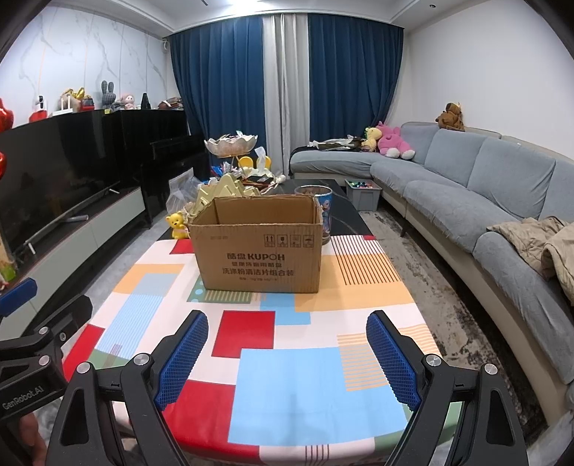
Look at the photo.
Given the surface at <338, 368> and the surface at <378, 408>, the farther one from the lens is the surface at <338, 368>.
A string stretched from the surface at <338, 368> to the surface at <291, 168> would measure 2.024 m.
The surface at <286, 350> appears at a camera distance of 0.321 m.
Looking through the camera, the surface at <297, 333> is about 0.350 m away.
